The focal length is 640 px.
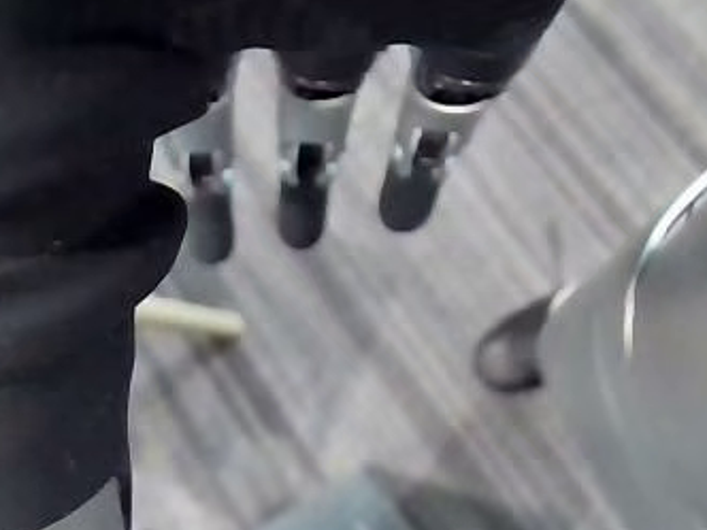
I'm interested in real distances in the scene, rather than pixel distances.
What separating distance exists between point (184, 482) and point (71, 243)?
2.112 feet

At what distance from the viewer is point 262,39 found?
7.5 cm

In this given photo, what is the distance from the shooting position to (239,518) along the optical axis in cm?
61.8

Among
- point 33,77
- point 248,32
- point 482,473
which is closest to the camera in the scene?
point 33,77

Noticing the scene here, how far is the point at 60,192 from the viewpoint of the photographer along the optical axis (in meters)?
0.049

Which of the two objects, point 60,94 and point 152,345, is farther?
point 152,345

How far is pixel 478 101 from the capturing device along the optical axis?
0.452ft

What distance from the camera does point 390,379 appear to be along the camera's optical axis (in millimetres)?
604

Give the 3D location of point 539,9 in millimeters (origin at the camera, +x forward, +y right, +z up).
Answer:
(89, 24, 33)

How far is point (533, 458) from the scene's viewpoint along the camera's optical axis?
566mm

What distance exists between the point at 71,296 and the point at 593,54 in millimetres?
622

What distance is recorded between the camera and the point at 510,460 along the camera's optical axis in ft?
1.872

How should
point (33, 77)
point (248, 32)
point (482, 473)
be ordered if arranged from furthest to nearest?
point (482, 473) → point (248, 32) → point (33, 77)

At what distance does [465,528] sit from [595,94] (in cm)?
39.5

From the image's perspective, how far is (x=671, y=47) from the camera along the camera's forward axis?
0.586 m

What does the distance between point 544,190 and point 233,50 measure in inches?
21.72

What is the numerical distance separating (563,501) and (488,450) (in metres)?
0.073

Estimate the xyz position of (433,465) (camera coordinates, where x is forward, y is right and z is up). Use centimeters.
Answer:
(58.6, 7.2, -18.4)

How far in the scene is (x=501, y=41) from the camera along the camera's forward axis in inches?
3.69

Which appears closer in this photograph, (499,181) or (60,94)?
(60,94)

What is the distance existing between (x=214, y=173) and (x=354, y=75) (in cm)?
3.8

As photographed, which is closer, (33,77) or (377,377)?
(33,77)

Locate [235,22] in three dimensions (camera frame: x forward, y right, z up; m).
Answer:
(0.067, -0.012, 0.025)
